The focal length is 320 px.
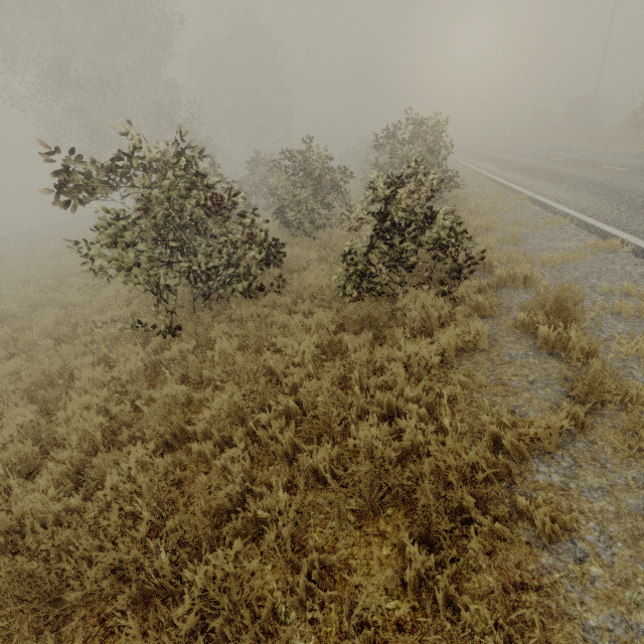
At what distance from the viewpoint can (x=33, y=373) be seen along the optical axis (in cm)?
531

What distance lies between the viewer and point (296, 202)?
11.0 meters

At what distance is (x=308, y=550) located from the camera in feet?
9.16

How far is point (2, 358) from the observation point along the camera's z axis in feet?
23.4

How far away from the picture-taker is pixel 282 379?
4.78 m

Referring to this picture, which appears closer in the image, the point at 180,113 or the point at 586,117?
the point at 180,113

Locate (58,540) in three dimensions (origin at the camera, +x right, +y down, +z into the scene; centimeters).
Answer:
(-230, 191, 281)

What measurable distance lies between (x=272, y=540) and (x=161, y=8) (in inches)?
1269

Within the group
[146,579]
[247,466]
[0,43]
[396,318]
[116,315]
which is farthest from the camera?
[0,43]

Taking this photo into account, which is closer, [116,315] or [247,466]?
[247,466]

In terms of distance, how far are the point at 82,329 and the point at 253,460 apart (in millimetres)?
6533

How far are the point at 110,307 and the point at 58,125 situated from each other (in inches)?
1051

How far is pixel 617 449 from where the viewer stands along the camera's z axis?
2.99m

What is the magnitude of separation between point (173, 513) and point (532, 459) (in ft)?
11.8

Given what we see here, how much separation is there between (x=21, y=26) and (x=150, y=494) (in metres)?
28.9

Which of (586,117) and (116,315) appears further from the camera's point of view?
(586,117)

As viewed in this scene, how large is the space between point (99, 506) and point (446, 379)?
4364 mm

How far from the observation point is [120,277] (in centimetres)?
515

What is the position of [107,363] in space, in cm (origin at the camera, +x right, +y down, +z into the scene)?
(-437, 85, 654)

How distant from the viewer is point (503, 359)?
4.43 metres

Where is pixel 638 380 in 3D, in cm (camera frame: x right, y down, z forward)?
(360, 67, 366)

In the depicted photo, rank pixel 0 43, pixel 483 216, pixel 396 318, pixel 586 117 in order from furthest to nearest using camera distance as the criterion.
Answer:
pixel 586 117, pixel 0 43, pixel 483 216, pixel 396 318
